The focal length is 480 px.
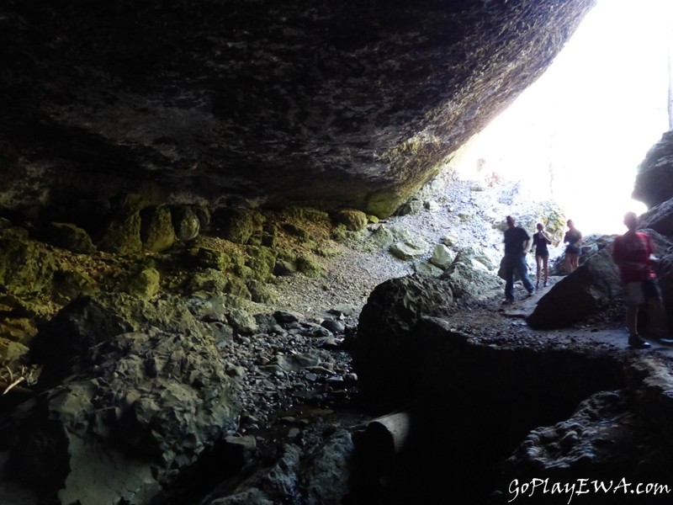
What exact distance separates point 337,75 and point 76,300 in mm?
5402

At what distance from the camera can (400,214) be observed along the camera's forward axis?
59.9 ft

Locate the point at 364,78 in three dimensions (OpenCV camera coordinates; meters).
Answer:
(0.48, -2.98, 8.28)

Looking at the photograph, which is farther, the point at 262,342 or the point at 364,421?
the point at 262,342

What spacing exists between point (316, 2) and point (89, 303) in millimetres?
5256

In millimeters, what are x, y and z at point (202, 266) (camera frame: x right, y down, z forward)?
(-3340, 346, 12008)

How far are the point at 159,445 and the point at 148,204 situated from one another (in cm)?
861

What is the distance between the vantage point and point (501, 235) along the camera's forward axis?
18.9 metres

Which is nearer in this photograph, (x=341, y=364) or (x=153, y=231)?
(x=341, y=364)

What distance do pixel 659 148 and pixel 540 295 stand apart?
4055 mm

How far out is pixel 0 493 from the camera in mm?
4523

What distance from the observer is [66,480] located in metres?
4.61

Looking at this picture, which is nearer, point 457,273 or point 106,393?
point 106,393

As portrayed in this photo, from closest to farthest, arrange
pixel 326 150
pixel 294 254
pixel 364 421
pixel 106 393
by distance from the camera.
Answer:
pixel 106 393 → pixel 364 421 → pixel 326 150 → pixel 294 254

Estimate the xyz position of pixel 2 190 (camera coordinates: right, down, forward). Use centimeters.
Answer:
(-727, -135, 1051)

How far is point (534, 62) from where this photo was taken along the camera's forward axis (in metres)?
10.5

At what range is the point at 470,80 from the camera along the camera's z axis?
30.8ft

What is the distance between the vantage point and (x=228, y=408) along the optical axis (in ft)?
20.2

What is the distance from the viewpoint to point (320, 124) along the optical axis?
1001 centimetres

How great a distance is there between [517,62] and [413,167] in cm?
503

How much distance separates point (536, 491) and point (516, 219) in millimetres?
16599

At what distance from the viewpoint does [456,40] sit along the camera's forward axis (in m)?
7.63

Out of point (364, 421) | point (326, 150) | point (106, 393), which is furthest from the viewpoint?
point (326, 150)
